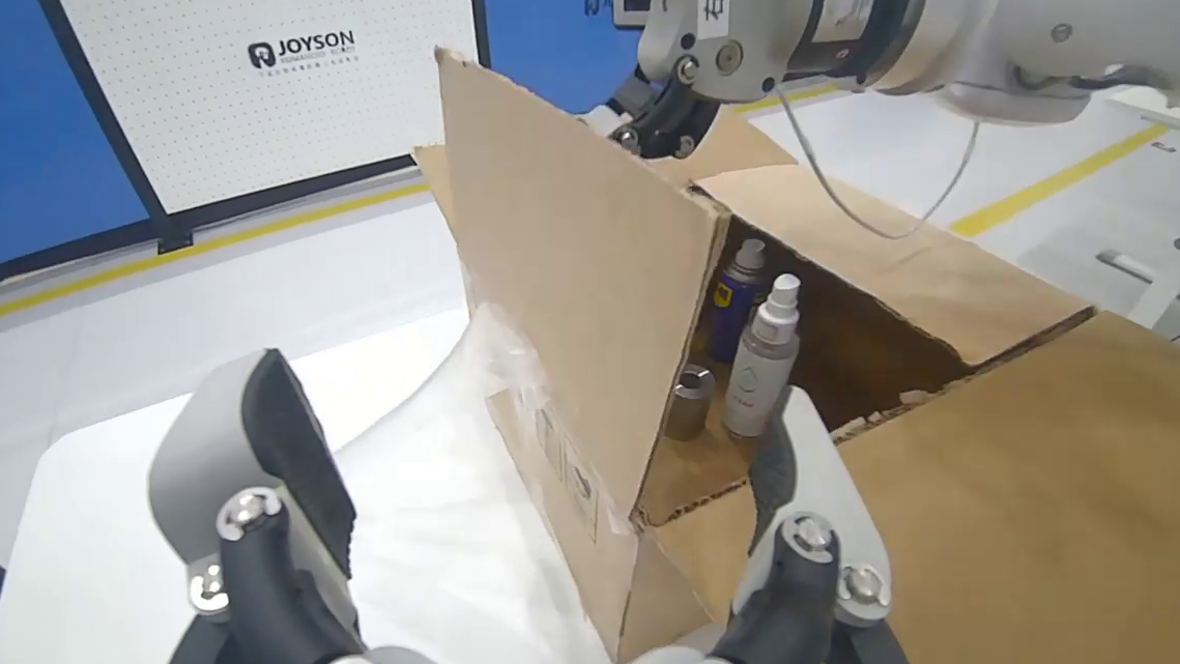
Prompt: How wide should I open the fingers to get around the white spray bottle at (766,358)? I need it in inches.
Response: Approximately 1.5 inches.

Prompt: How far off is the short metal cylinder at (693,403) from whoever took this picture? I need it in inches.
Response: Approximately 14.6 inches.

Prompt: I'm trying to tell which is farther from the camera, the white spray bottle at (766,358) or the spray can at (740,286).
Response: The spray can.

